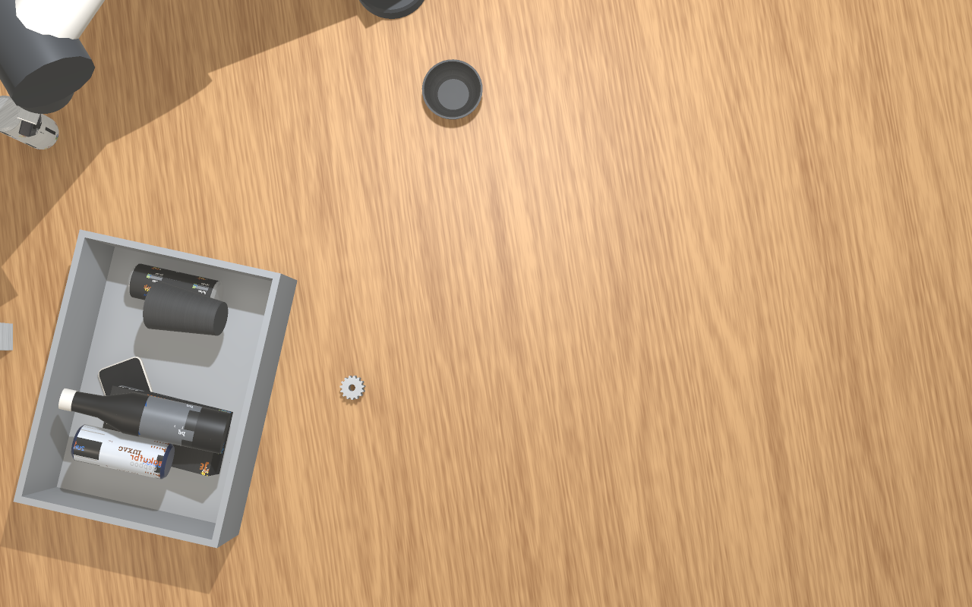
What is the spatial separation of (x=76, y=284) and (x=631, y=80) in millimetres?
890

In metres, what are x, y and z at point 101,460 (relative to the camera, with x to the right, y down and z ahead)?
(-0.547, 0.223, 1.490)

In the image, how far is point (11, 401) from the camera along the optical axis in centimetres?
162.3

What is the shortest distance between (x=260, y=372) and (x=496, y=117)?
534 millimetres

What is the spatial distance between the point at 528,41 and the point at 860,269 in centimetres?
62.4

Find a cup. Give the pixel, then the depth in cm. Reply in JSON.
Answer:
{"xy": [183, 311], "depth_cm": 150.6}

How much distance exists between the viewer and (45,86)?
3.557 feet

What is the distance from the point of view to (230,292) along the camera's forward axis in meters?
1.623

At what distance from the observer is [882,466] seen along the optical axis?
62.65 inches

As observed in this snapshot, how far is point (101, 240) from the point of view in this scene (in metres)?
1.514

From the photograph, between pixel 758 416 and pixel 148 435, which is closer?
pixel 148 435

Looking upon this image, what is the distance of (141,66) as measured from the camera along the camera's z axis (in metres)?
1.651

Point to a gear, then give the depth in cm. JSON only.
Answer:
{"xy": [348, 385], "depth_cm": 159.5}

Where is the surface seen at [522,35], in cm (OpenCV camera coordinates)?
(5.8, -42.1, 164.3)

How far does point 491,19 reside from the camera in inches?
64.76

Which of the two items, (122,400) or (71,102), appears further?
(71,102)

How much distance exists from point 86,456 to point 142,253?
32.9 centimetres

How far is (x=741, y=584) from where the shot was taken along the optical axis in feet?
5.199
